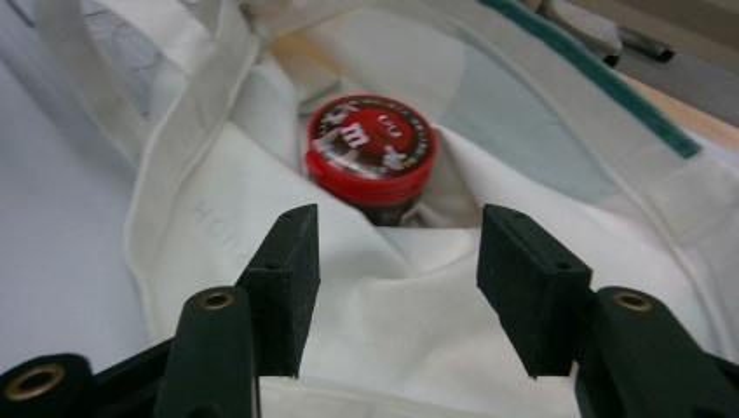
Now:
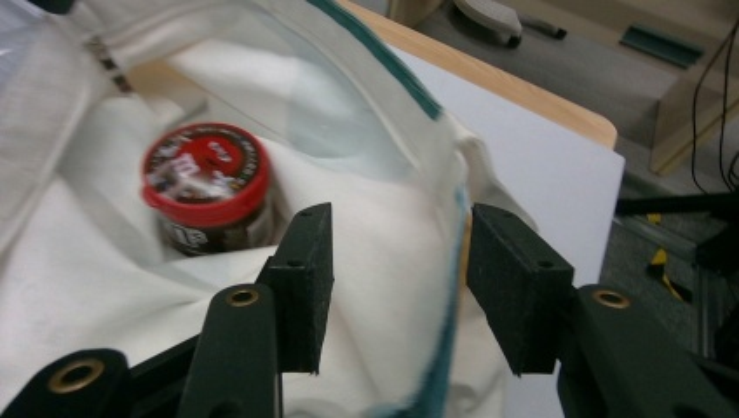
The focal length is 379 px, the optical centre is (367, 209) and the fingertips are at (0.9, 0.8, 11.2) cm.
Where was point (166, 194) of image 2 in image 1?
[332, 162]
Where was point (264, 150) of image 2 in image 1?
[435, 132]
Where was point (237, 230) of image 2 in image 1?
[393, 216]
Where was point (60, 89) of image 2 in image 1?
[226, 47]
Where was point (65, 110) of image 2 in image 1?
[234, 69]
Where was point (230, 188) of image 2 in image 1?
[401, 166]
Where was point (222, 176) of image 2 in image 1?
[392, 152]
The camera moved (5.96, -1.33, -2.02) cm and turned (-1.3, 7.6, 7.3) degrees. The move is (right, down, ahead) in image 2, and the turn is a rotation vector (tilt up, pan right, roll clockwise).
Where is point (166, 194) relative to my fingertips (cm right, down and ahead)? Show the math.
In image 1: (332, 162)
Lens distortion: small
Corrected for the turn = (332, 162) rotated by (1.3, -7.6, -7.3) degrees = (274, 160)
Disparity in x = 274 − 166 = 108 px
Pixels from centre = 274 − 367 = -93 px
Depth = (focal length × move right − pixels from centre × move ahead) / disparity = (379 × 5.96 − (-93) × (-2.02)) / 108 = (2258.84 − 187.86) / 108 = 2070.98 / 108 = 19.2 cm
Right of the camera = (x − centre x) × depth / focal length = (166 − 367) × 19.2 / 379 = -10.2 cm
Down from the camera = (y − centre y) × depth / focal length = (194 − 209) × 19.2 / 379 = -0.8 cm
From the fingertips = (right, down, depth) − fingertips = (-10.2, -0.8, 19.2) − (0.9, 0.8, 11.2) = (-11.1, -1.6, 8.0) cm
Between the fingers? no
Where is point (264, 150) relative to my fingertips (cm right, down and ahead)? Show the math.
In image 1: (435, 132)
Lens distortion: small
Corrected for the turn = (435, 132) rotated by (1.3, -7.6, -7.3) degrees = (374, 119)
Disparity in x = 374 − 264 = 110 px
Pixels from centre = 374 − 367 = 7 px
Depth = (focal length × move right − pixels from centre × move ahead) / disparity = (379 × 5.96 − 7 × (-2.02)) / 110 = (2258.84 − (-14.14)) / 110 = 2272.98 / 110 = 20.7 cm
Right of the camera = (x − centre x) × depth / focal length = (264 − 367) × 20.7 / 379 = -5.6 cm
Down from the camera = (y − centre y) × depth / focal length = (150 − 209) × 20.7 / 379 = -3.2 cm
From the fingertips = (right, down, depth) − fingertips = (-5.6, -3.2, 20.7) − (0.9, 0.8, 11.2) = (-6.5, -4.0, 9.5) cm
Between the fingers? no
